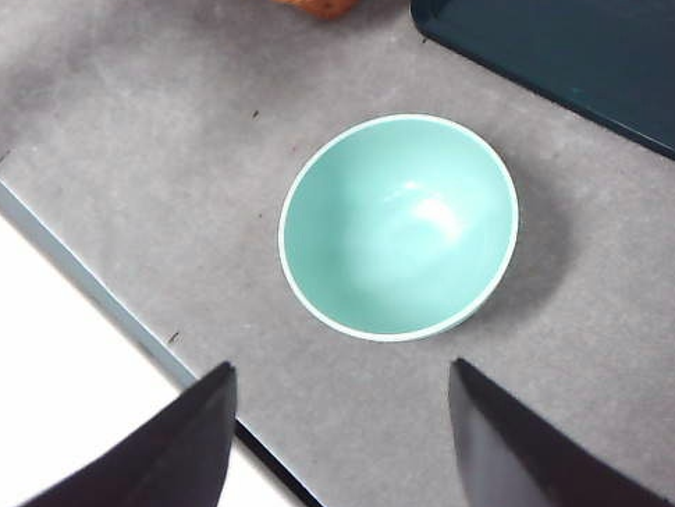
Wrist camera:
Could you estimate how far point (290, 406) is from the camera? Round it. around 35 cm
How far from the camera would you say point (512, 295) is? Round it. around 34 cm
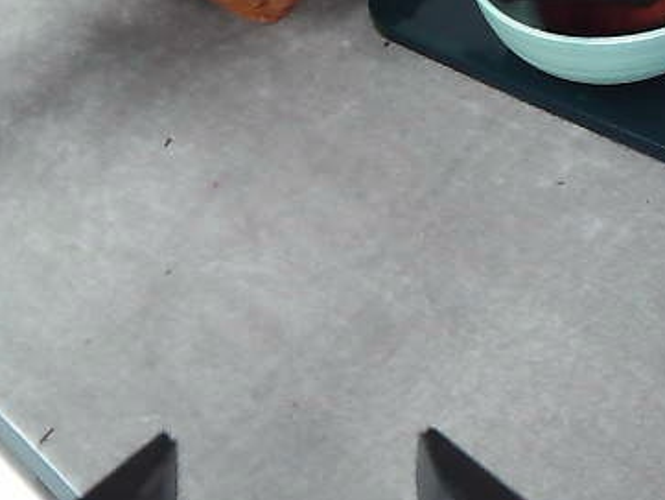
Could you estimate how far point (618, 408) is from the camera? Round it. around 30 cm
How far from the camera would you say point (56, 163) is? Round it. around 45 cm
